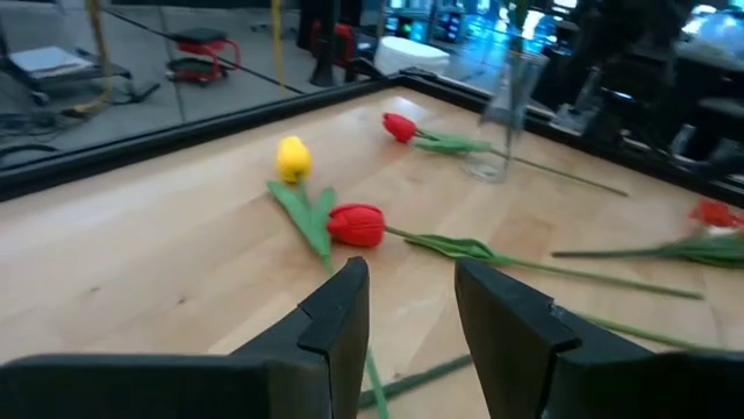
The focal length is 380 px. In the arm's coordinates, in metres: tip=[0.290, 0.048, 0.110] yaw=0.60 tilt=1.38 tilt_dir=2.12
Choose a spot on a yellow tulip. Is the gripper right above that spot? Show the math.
Yellow tulip: pixel (292, 157)
Where the gripper would land: below the image
Gap right in the image ≈ -0.072 m
Gap up in the image ≈ 0.250 m
Image right, in the arm's axes = (cos(yaw), sin(yaw)) = (cos(0.60), sin(0.60)) = (0.825, 0.565)
Image up, in the arm's axes = (-sin(yaw), cos(yaw)) = (-0.565, 0.825)
Move = gap right · image right + gap up · image up = -0.072 · (0.825, 0.565) + 0.250 · (-0.565, 0.825) = (-0.201, 0.166) m
Goal = tip + move = (0.290, 0.048) + (-0.201, 0.166) = (0.089, 0.214) m
Length of the move = √((-0.201)² + 0.166²) = 0.261 m
Lined up (within 0.02 m)? 0.261 ≥ 0.02, so no
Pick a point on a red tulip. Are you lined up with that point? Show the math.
Red tulip: pixel (356, 224)
Where the gripper would land: below the image
Gap right in the image ≈ -0.005 m
Gap up in the image ≈ 0.165 m
Image right, in the arm's axes = (cos(yaw), sin(yaw)) = (cos(0.60), sin(0.60)) = (0.825, 0.565)
Image up, in the arm's axes = (-sin(yaw), cos(yaw)) = (-0.565, 0.825)
Move = gap right · image right + gap up · image up = -0.005 · (0.825, 0.565) + 0.165 · (-0.565, 0.825) = (-0.097, 0.133) m
Goal = tip + move = (0.290, 0.048) + (-0.097, 0.133) = (0.193, 0.181) m
Length of the move = √((-0.097)² + 0.133²) = 0.165 m
Lined up (within 0.02 m)? 0.165 ≥ 0.02, so no
